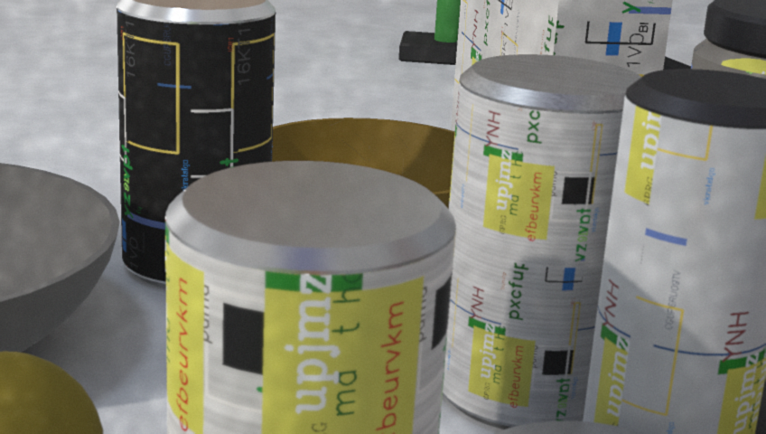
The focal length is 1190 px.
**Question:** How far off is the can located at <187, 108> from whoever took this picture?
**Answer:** 48.2cm

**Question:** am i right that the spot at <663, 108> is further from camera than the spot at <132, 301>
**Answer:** No

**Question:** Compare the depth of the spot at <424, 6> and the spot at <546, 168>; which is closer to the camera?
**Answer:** The spot at <546, 168>

